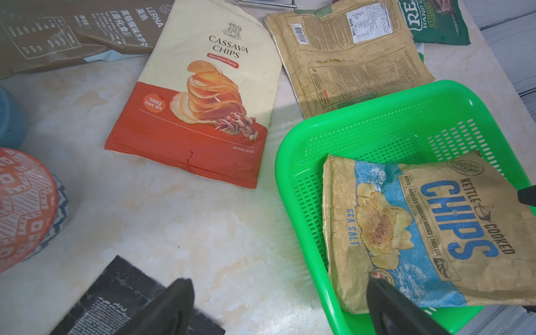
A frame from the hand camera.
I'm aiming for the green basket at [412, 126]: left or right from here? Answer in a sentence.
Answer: Compared with the jaws, the green basket at [412, 126] is off to the right.
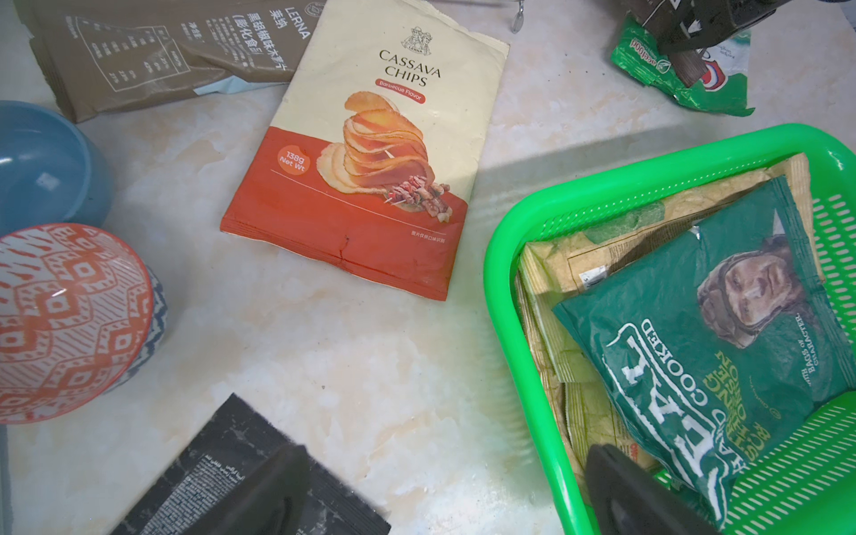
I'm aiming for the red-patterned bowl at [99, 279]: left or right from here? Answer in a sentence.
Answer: Compared with the jaws, the red-patterned bowl at [99, 279] is off to the left.
